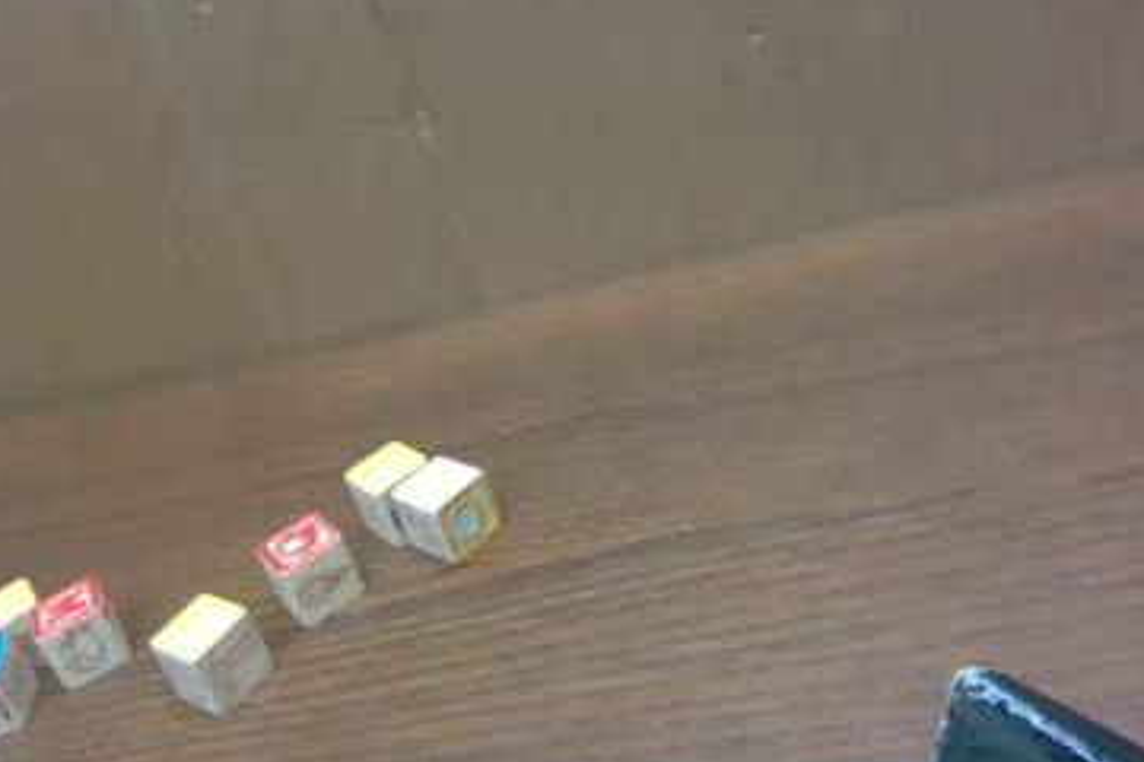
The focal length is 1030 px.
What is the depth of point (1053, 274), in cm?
47.3
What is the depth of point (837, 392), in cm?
45.0
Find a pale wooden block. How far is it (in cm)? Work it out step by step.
Pixel: (211, 652)
Opposite edges: (179, 614), (246, 690)
Span in pixels = √((246 − 179)² + (690 − 614)²) = 101 px
Real span ≈ 4.0 cm
Depth = focal length × real span ÷ span in pixels = 1030 × 4.0 ÷ 101 = 40.8 cm
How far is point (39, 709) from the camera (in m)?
0.440
